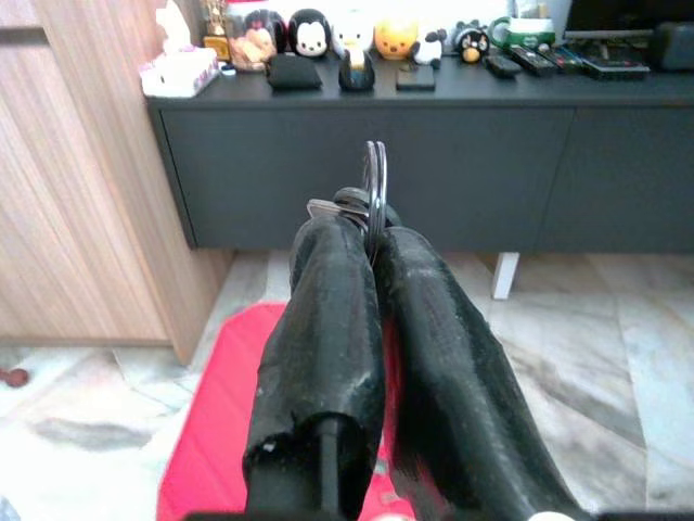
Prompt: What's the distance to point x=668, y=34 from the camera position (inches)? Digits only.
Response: 35

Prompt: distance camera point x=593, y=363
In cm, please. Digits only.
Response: 99

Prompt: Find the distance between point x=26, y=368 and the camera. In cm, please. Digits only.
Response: 104

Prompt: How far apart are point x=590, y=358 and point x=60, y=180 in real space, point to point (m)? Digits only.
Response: 1.15

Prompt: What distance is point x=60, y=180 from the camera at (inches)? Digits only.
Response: 29

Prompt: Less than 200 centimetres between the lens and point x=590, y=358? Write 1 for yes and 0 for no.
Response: 1

